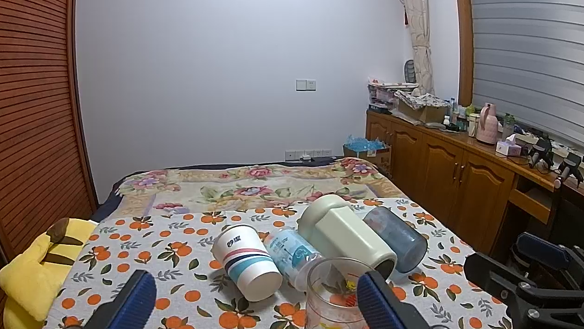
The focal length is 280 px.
Physically, the cup at (237, 247) is about 10.2 cm in length.
The estimated width of the cup at (237, 247) is 5.6 cm.
From where the picture was taken, the yellow plush toy is about 41.8 cm away.
Looking through the camera, the cup at (237, 247) is about 34.8 cm away.
The floral bedspread at (260, 186) and the yellow plush toy at (32, 280) sit about 105.8 cm from each other.
